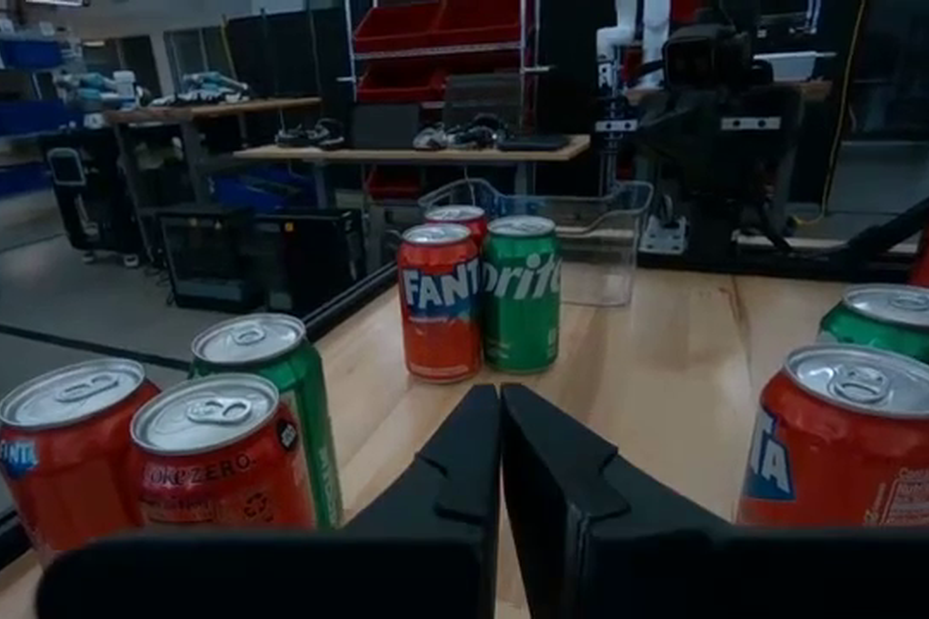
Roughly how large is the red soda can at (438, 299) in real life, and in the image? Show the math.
True size ~ 12.5 cm
Edges: (437, 224), (441, 380)
Size in pixels = sqrt((441 - 437)**2 + (380 - 224)**2) = 156 px
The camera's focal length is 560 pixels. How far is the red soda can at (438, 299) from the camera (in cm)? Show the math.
Distance from the camera = focal length * true size / size in pixels = 560 * 12.5 / 156 = 44.9 cm
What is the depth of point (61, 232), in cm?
461.7
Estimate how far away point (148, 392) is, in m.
0.244
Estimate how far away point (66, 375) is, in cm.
24.7
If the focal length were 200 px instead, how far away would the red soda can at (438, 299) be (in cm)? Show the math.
Distance from the camera = focal length * true size / size in pixels = 200 * 12.5 / 156 = 16.0 cm
